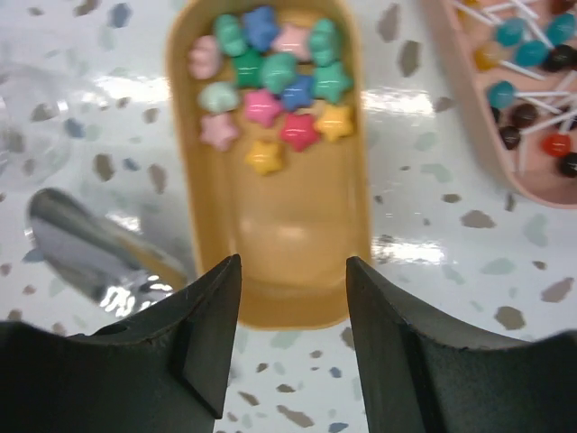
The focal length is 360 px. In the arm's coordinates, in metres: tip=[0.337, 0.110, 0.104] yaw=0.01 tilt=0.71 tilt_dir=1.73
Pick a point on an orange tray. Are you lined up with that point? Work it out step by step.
Orange tray: at (295, 221)
Where the gripper would land if lowered vertically: (311, 224)
Offset right in the image: about -0.011 m
Offset up in the image: about 0.002 m
Image right, in the arm's axes = (cos(yaw), sin(yaw)) = (cos(0.01), sin(0.01)) = (1.000, 0.010)
Image up, in the arm's axes = (-sin(yaw), cos(yaw)) = (-0.010, 1.000)
Move = offset right * image right + offset up * image up = -0.011 * (1.000, 0.010) + 0.002 * (-0.010, 1.000) = (-0.011, 0.002) m
Goal = tip + move = (0.337, 0.110) + (-0.011, 0.002) = (0.326, 0.112) m
Distance to move = sqrt((-0.011)^2 + 0.002^2) = 0.011 m
Lined up (within 0.02 m)? 0.011 < 0.02, so yes
